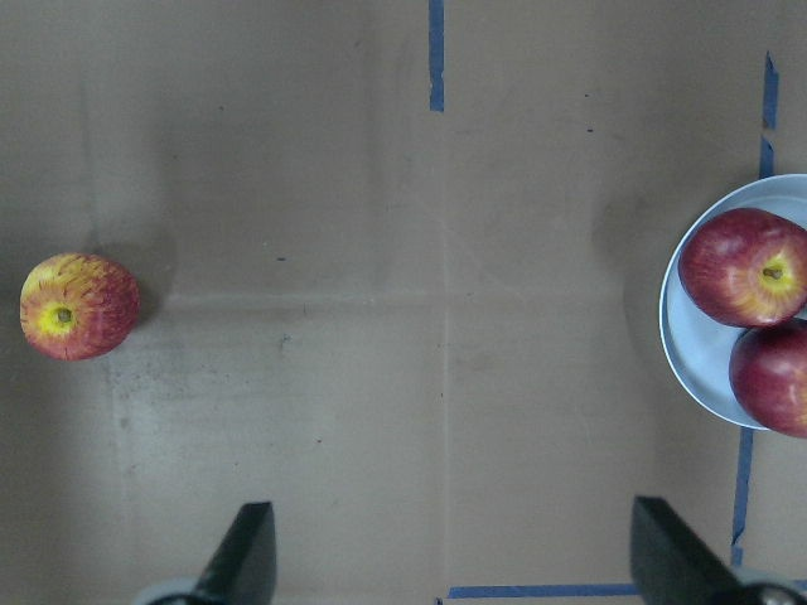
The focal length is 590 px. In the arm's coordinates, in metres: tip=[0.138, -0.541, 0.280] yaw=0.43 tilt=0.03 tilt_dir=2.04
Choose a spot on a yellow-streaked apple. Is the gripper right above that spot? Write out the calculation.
Yellow-streaked apple: pixel (80, 299)
Where the gripper would land: (423, 349)
Gap right in the picture ~ -0.217 m
Gap up in the picture ~ 0.047 m
Picture right, in the arm's axes = (cos(yaw), sin(yaw)) = (cos(0.43), sin(0.43)) = (0.909, 0.417)
Picture up, in the arm's axes = (-sin(yaw), cos(yaw)) = (-0.417, 0.909)
Move = gap right * picture right + gap up * picture up = -0.217 * (0.909, 0.417) + 0.047 * (-0.417, 0.909) = (-0.217, -0.048) m
New position = tip + move = (0.138, -0.541) + (-0.217, -0.048) = (-0.079, -0.589) m
Length of the move = sqrt((-0.217)**2 + (-0.048)**2) = 0.222 m
Lined up (within 0.02 m)? 0.222 >= 0.02, so no
